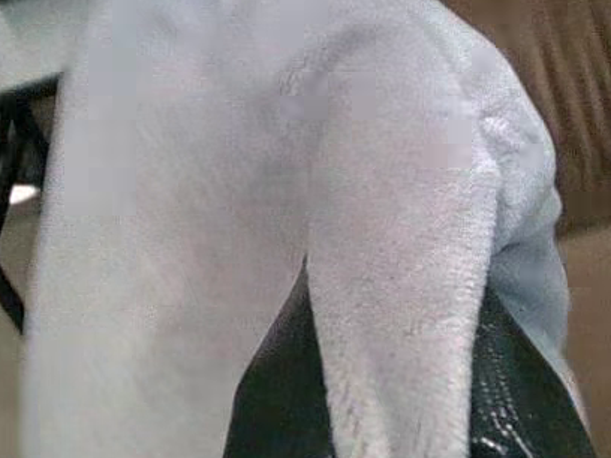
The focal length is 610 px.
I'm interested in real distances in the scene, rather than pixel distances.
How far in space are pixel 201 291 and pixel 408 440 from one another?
71mm

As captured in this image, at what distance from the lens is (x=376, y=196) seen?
0.234 ft

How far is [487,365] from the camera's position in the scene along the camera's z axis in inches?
2.38

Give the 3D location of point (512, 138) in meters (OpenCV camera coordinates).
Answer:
(0.028, -0.012, 0.082)

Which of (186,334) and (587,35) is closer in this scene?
(186,334)

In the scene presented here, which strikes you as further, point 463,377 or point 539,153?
point 539,153

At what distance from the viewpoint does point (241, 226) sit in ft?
0.40

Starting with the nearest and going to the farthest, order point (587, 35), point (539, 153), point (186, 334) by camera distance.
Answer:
1. point (539, 153)
2. point (186, 334)
3. point (587, 35)

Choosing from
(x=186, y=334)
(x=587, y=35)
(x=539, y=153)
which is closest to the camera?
(x=539, y=153)

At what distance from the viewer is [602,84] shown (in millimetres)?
699

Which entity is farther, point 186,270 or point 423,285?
point 186,270

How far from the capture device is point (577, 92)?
2.296 feet

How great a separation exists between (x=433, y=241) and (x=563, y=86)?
717mm

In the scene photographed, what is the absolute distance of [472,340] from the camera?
0.06 meters

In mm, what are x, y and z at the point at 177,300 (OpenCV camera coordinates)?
(-25, 14, 125)

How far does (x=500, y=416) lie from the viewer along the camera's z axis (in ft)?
0.19

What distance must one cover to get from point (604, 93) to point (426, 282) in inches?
29.12

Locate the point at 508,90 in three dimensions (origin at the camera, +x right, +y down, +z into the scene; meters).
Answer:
(0.030, -0.021, 0.090)

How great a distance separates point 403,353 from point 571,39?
739 mm

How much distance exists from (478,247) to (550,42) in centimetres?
71.9

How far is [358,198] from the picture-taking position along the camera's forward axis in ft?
0.24

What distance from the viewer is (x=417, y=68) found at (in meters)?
0.09

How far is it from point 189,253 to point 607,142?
2.310 feet
